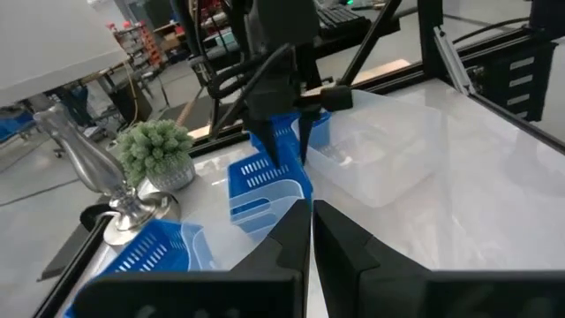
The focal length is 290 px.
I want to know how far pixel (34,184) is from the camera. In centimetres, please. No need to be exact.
about 363 cm
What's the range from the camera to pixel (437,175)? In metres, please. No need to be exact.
about 0.39 m
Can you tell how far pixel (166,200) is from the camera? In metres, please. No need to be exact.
about 0.52 m
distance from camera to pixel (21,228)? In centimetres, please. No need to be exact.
about 276 cm
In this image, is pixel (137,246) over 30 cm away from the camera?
yes
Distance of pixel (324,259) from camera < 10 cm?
yes
